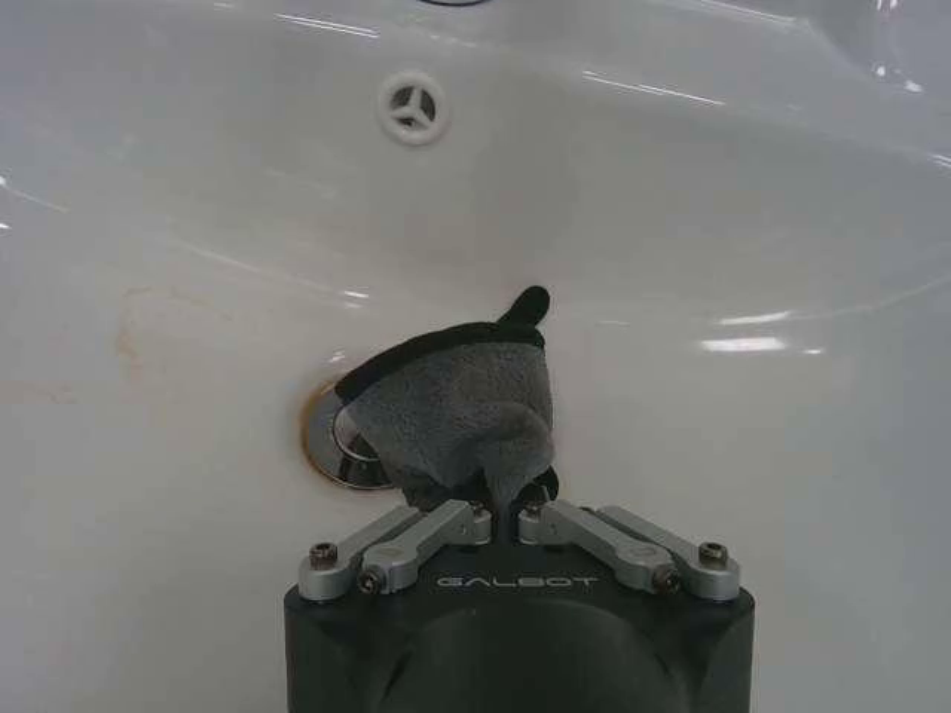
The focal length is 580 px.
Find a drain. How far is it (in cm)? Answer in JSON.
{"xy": [338, 452], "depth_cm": 24.3}
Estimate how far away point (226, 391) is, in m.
0.25
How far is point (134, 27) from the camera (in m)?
0.21
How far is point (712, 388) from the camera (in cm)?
25.3
